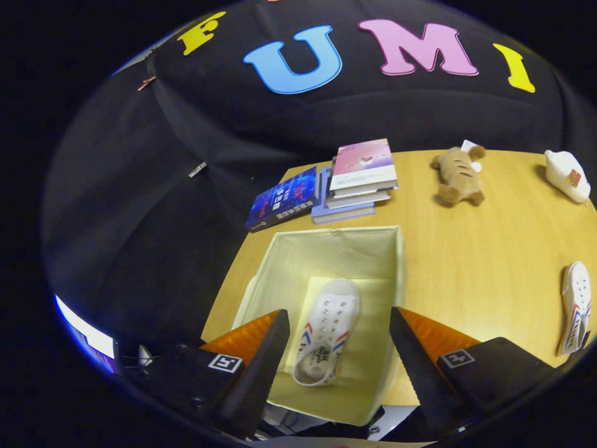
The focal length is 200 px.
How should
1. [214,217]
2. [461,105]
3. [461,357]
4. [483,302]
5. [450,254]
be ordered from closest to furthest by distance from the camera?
[461,357] < [483,302] < [450,254] < [461,105] < [214,217]

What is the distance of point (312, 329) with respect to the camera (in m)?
0.30

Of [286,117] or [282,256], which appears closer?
[282,256]

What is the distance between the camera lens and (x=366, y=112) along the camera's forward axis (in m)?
0.57

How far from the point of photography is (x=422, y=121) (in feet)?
1.68

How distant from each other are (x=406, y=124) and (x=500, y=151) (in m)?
0.37

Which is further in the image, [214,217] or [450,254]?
[214,217]

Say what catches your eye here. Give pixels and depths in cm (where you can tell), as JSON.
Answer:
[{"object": "blue book", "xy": [283, 198], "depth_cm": 60.4}, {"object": "open cream fabric storage box", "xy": [397, 261]}, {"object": "white bottle", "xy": [568, 176]}, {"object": "brown plush toy", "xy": [457, 176], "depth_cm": 35.4}, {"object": "wooden table", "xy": [496, 249], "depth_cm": 25.1}]

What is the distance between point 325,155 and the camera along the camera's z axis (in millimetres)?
782

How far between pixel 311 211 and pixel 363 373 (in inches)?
18.49

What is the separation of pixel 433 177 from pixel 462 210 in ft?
0.54

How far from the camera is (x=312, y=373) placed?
23.8cm

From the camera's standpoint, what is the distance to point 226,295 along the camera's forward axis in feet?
1.65

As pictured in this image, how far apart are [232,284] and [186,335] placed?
0.52 metres

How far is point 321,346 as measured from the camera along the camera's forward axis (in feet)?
0.88

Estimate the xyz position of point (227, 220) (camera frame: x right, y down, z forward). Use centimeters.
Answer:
(-37.9, -2.3, 103.6)

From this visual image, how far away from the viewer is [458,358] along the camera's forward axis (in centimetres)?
4.7

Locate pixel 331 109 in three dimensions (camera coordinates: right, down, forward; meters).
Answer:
(0.090, -0.461, 0.602)
